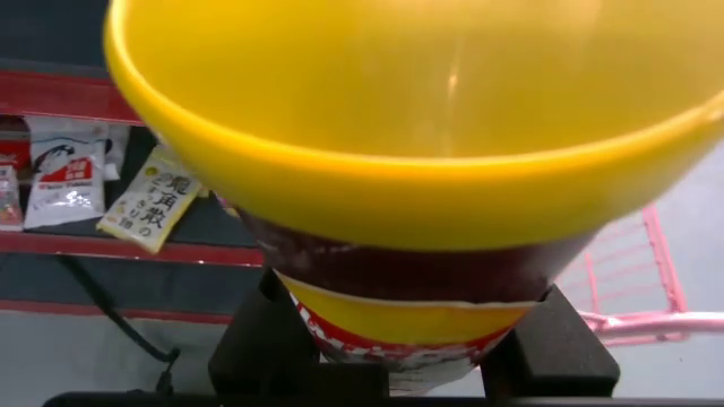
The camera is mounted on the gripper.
1. Which has the larger depth value, the spot at pixel (37, 141) or the spot at pixel (75, 107)? Return JSON.
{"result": "spot at pixel (37, 141)"}
2. Which has the larger depth value, the spot at pixel (139, 213) or the spot at pixel (72, 345)? Return JSON.
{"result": "spot at pixel (72, 345)"}
3. Which has the larger depth value, the spot at pixel (28, 80) or the spot at pixel (31, 309)? Return JSON.
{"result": "spot at pixel (31, 309)"}
4. The spot at pixel (186, 352) is how far from the camera in centimeters? Return JSON.
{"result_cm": 102.3}
